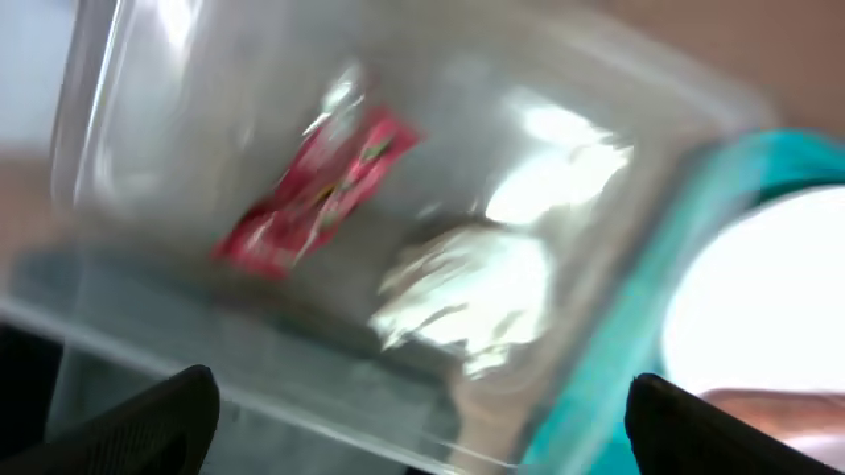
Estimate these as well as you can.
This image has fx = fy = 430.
<question>How far are you from the red wrapper @ (338, 169)? Measure from the fingertips.</question>
<answer>6.0 inches.</answer>
